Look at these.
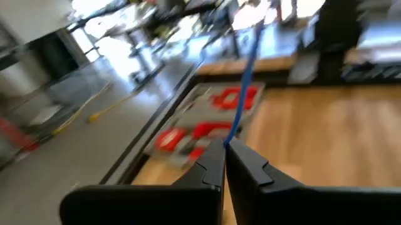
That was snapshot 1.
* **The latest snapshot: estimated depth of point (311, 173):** 0.32 m
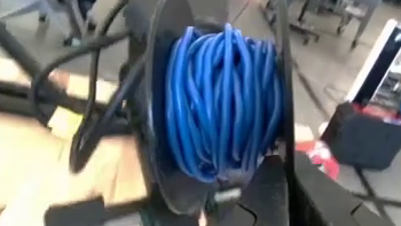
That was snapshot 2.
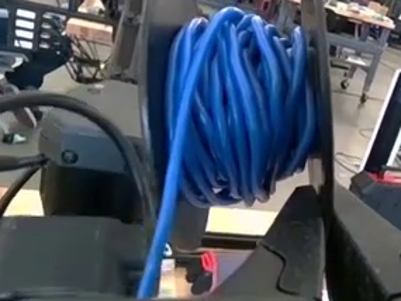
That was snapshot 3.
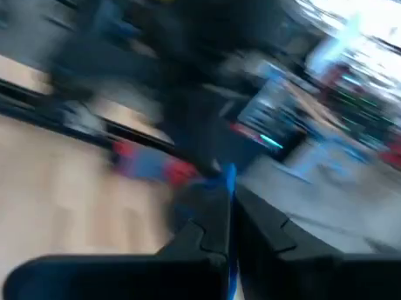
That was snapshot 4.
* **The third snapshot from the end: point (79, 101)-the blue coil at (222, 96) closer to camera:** The blue coil at (222, 96)
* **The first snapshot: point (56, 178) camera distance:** 1.92 m
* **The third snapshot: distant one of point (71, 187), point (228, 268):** Point (228, 268)
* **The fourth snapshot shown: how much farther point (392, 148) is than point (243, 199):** 3.73 m
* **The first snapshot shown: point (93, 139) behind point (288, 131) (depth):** 1.85 m
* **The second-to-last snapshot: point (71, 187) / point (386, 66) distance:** 5.48 m
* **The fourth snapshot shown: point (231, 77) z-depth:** 0.21 m
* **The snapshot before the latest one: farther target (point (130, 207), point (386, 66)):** Point (386, 66)
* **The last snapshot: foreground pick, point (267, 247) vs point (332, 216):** Point (267, 247)
